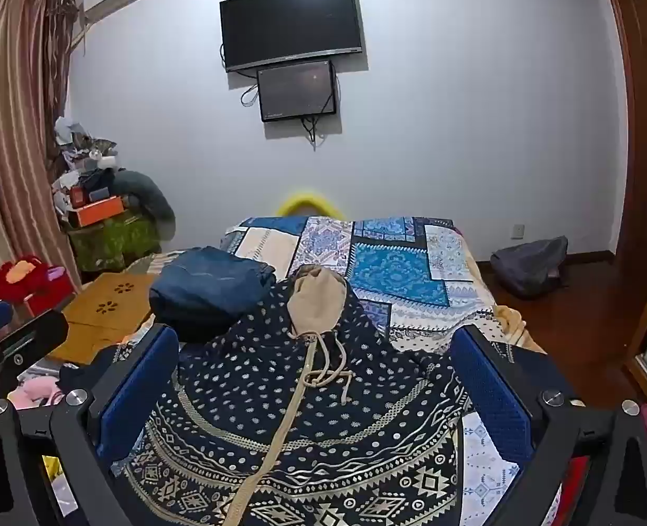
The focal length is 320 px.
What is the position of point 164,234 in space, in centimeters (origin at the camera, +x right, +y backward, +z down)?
(-103.9, -193.6, -17.3)

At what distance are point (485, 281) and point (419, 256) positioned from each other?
100.4cm

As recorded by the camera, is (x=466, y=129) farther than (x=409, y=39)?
Yes

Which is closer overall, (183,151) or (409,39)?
(409,39)

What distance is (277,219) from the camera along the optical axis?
3.554 feet

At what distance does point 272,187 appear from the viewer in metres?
1.737

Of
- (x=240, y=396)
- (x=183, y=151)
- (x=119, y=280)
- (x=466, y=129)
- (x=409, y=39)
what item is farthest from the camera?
(x=183, y=151)

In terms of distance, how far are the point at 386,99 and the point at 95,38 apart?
2.037 meters

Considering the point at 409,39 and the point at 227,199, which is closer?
the point at 409,39

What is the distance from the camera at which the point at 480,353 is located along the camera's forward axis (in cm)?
9.7

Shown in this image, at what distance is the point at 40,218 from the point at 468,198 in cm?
248.9

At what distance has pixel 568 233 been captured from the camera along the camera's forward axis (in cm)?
159.3

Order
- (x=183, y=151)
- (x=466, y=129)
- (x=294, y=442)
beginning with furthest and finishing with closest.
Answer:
(x=183, y=151) > (x=466, y=129) > (x=294, y=442)

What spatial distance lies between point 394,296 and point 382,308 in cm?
6.2

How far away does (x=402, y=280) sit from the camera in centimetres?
81.6

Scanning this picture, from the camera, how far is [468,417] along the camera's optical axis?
32.4 cm

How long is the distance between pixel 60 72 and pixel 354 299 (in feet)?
7.928

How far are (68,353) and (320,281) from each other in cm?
72.4

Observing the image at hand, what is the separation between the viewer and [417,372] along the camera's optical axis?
1.451 ft

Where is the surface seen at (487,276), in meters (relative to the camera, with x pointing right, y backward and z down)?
(0.946, -1.705, 0.089)

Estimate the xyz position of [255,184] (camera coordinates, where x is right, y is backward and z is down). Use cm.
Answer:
(-38.1, -174.2, -43.3)

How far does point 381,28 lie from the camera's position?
4.253 ft

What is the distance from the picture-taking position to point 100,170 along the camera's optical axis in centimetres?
146.9
